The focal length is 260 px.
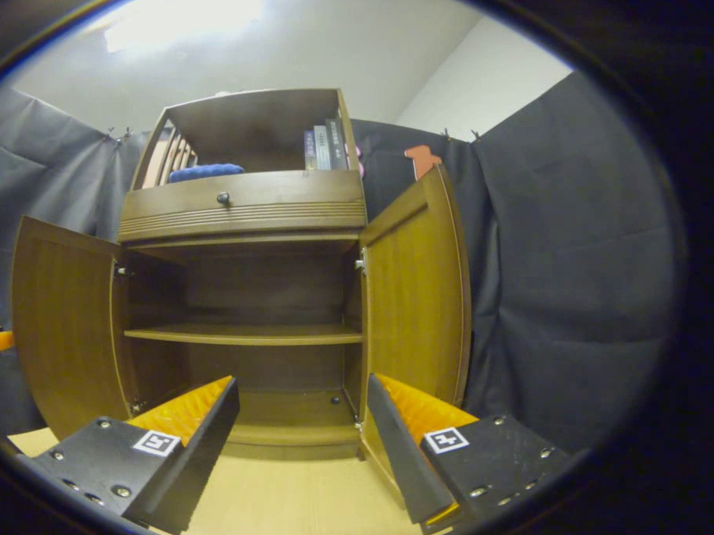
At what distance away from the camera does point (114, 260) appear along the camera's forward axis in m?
0.333

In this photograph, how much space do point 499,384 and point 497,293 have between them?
0.460 m

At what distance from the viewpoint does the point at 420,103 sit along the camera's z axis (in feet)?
5.395

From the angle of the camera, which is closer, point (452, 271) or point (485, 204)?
point (452, 271)

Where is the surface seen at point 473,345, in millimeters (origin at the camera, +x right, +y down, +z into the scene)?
(502, 353, 920)

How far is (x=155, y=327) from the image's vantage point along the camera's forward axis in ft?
1.444

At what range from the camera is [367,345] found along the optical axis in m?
0.443

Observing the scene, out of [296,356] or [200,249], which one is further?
[296,356]

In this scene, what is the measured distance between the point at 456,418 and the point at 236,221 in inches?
18.75

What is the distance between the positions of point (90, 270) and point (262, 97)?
716 millimetres

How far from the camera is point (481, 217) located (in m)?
1.015

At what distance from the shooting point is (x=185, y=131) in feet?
1.988

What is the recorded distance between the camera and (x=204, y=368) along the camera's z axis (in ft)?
2.228

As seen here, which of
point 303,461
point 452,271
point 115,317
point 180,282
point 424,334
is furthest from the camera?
point 180,282

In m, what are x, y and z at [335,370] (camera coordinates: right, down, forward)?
(-0.058, 0.397, 0.783)

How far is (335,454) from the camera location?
0.448 metres

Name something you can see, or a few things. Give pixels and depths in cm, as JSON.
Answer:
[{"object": "shoe cabinet", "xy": [246, 212], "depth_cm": 43.9}, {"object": "inner shelf", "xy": [243, 334], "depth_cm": 46.7}]

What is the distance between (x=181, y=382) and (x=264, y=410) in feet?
0.979
